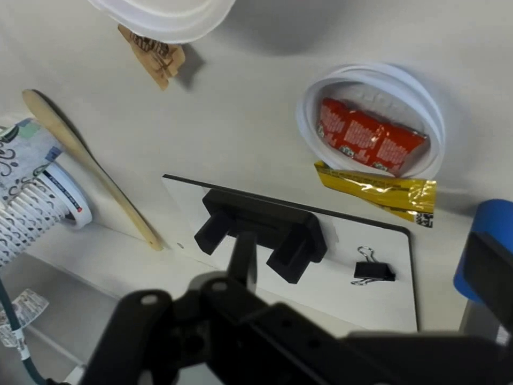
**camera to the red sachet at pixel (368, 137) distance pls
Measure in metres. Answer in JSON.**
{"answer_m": 0.243}

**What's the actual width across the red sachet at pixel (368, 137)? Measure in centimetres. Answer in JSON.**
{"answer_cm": 3.1}

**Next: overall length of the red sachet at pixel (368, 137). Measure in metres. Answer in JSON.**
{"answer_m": 0.067}

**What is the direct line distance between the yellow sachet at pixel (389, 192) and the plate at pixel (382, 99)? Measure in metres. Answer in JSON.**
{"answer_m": 0.064}

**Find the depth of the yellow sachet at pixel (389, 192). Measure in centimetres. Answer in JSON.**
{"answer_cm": 25.9}

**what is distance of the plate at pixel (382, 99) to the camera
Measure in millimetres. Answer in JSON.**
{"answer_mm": 226}

